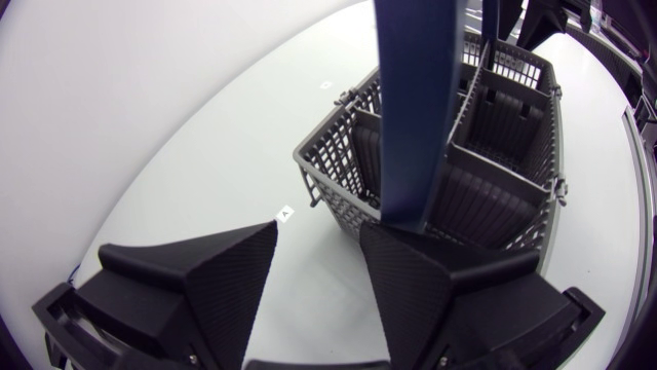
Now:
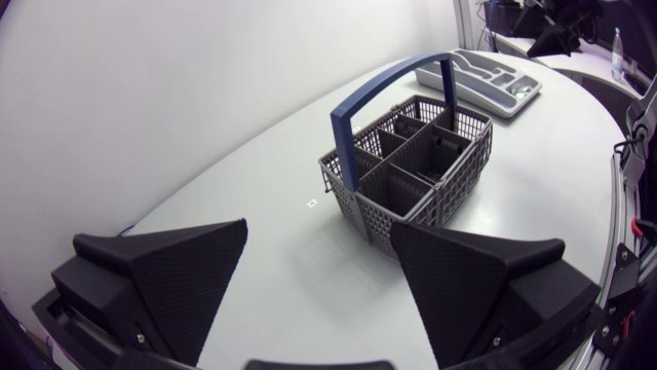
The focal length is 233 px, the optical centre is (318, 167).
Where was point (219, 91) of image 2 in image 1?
[135, 68]
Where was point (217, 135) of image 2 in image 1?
[142, 126]
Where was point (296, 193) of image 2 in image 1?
[256, 199]
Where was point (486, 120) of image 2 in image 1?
[543, 66]
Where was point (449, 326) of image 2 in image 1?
on the gripper
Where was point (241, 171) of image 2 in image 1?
[177, 170]
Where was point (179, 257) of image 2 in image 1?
on the gripper
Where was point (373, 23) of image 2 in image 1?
out of view
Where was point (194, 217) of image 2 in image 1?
hidden
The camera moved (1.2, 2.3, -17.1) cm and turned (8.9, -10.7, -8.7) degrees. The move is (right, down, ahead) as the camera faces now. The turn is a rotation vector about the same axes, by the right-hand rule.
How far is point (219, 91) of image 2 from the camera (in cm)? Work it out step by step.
Match in image 1: (135, 68)
Lens distortion: too large to triangulate
Depth ≈ 59.6 cm
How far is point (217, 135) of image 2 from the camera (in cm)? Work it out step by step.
Match in image 1: (142, 126)
Lens distortion: too large to triangulate
Depth ≈ 64.4 cm
